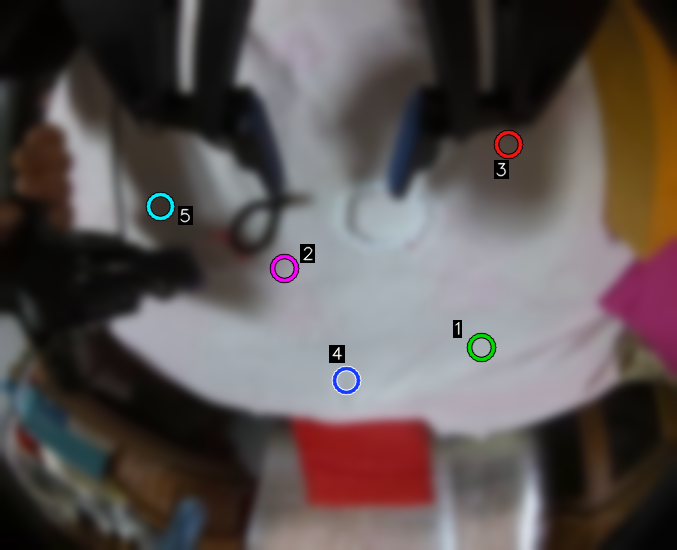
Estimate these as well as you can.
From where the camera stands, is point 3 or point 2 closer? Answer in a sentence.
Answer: The nearer to the camera, of point 3 and point 2, is point 3.
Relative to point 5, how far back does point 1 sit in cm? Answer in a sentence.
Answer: The distance from the camera to point 1 minus the distance to point 5 comes out to 10.3 cm.
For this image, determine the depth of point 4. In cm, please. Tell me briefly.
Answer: By my estimate, point 4 is 36.1 cm from the camera.
